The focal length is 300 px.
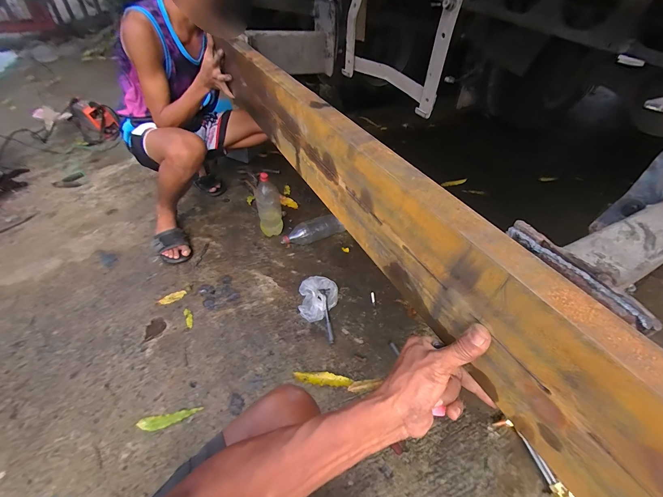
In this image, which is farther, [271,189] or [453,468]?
[271,189]

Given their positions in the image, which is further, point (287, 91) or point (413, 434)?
point (287, 91)

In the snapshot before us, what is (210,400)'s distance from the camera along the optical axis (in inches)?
31.08

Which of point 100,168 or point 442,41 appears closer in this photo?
point 442,41

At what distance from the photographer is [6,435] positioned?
726 millimetres

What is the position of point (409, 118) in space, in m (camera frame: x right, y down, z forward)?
(0.540, -0.894, 2.034)

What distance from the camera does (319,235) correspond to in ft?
3.981

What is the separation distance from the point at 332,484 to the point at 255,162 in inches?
53.95

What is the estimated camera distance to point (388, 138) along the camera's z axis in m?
2.117

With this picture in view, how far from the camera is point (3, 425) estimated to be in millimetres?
740

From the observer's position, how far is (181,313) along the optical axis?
0.965 metres

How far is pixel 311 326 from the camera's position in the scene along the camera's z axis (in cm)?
97.3

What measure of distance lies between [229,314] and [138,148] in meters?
0.691

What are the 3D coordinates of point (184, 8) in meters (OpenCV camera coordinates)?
(-0.508, -0.830, 1.021)

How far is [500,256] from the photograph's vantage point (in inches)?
9.82

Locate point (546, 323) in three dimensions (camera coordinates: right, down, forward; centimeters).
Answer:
(16.3, 5.7, 22.4)

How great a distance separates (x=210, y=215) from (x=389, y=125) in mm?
1417

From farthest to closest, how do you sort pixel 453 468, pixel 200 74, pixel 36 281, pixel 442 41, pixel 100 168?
1. pixel 100 168
2. pixel 36 281
3. pixel 200 74
4. pixel 453 468
5. pixel 442 41

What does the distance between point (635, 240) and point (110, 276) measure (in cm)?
130.9

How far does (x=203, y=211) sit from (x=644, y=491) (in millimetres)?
1336

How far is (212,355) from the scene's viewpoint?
0.877m

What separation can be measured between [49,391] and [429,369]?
1.036 metres

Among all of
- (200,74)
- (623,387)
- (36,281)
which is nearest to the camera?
(623,387)
